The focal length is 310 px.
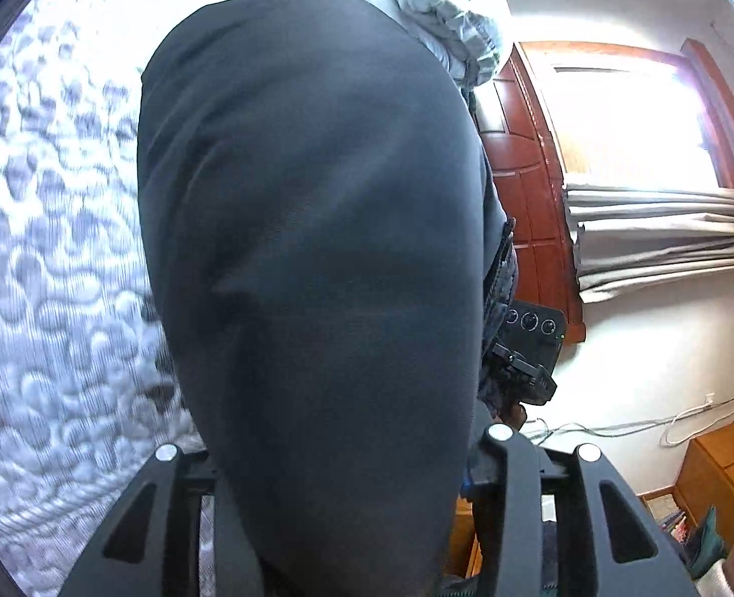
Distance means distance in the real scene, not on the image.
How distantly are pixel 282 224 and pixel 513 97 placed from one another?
173.2cm

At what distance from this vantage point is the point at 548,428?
1.303 metres

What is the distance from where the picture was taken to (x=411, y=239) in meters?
0.065

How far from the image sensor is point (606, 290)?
1.112 m

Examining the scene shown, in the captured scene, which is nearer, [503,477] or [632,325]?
[503,477]

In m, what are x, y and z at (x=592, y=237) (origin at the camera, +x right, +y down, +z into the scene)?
(0.921, -0.256, 1.005)

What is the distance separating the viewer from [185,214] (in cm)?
6.3

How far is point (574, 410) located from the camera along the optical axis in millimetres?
1264

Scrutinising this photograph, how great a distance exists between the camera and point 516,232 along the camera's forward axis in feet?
4.062

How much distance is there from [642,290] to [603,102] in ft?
3.795

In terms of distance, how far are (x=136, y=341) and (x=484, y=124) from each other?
157.1 centimetres

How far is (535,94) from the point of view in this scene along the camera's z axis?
120.6cm

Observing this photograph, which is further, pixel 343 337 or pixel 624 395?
pixel 624 395

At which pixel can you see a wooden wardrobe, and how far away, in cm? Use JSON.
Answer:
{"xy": [528, 196], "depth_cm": 122.6}

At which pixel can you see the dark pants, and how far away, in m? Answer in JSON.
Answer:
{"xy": [317, 271], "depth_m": 0.062}

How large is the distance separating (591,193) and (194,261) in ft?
4.848

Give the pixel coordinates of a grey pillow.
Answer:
[442,15]

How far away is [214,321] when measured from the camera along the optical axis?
64 millimetres

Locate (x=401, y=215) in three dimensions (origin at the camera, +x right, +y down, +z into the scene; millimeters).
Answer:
(7, -18, 64)

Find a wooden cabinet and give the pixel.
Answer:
[718, 467]

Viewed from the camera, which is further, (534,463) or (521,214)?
(521,214)

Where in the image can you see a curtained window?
[652,170]

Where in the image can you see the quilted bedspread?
(51, 271)
